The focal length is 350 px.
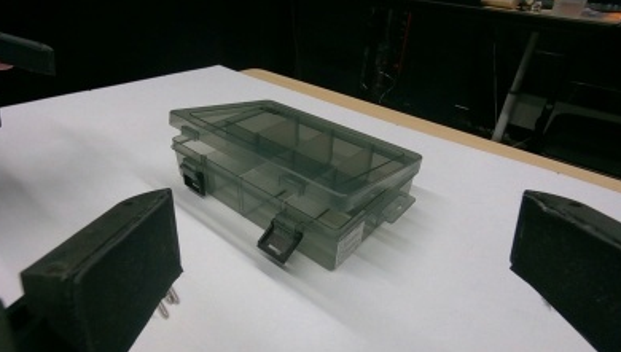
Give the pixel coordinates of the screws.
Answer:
[167, 301]

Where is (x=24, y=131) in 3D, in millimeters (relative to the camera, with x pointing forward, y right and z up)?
(409, -338, 53)

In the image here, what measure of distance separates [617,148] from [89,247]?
1.27 meters

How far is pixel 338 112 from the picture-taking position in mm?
517

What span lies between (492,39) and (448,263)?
66.10 inches

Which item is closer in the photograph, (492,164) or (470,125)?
(492,164)

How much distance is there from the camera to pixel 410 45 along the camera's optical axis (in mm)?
1876

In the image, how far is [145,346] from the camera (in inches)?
7.77

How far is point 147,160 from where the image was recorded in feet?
1.22

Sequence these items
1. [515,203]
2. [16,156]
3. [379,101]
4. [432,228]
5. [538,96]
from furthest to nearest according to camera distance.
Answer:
[379,101] > [538,96] > [16,156] > [515,203] > [432,228]

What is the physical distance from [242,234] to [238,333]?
0.09 m

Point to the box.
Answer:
(296,171)

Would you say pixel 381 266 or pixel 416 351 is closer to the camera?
pixel 416 351

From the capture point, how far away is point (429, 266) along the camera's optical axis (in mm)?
261

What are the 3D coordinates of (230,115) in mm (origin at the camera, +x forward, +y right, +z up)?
(357, -82, 62)

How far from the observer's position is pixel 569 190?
358mm

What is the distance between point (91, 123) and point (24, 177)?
0.13 metres

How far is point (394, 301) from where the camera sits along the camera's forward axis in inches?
9.16

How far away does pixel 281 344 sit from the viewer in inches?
7.99
